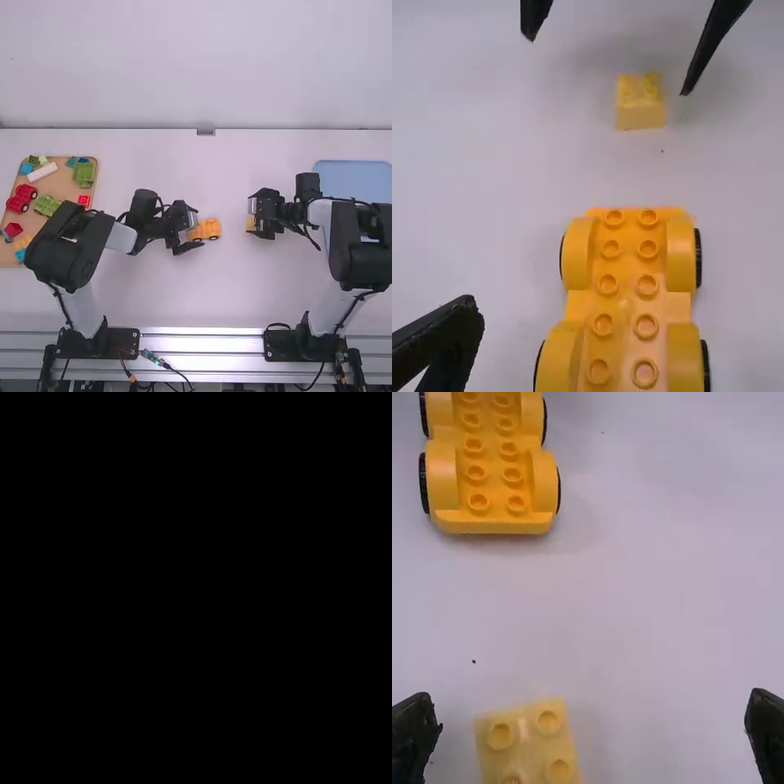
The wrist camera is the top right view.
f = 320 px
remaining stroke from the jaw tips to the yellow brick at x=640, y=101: 142 millimeters.
